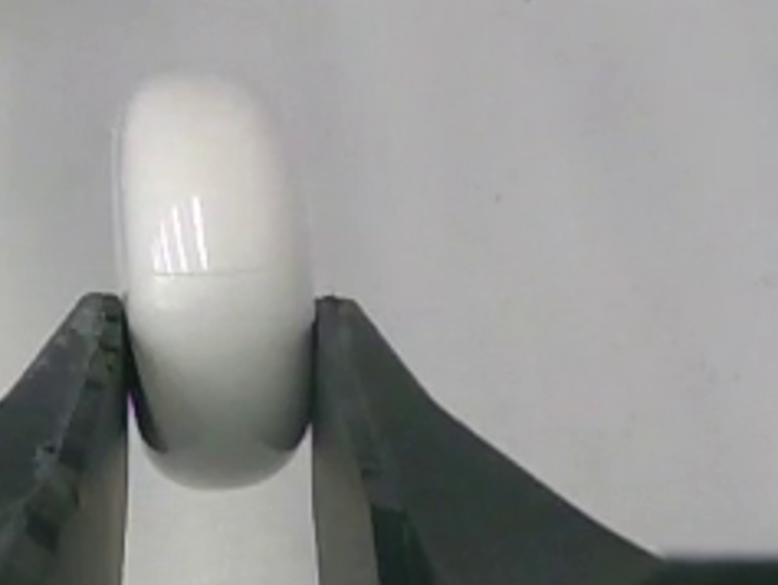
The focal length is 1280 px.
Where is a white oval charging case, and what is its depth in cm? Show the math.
Position in the image: (218, 231)
Endpoints: (183, 75), (248, 484)
Size in the image = √((248 − 183)² + (484 − 75)²) = 414 px
Physical size ≈ 4.5 cm
Distance from the camera = focal length × physical size / size in the image = 1280 × 4.5 / 414 = 13.9 cm
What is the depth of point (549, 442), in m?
0.351
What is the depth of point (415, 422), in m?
0.105
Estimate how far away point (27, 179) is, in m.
0.439
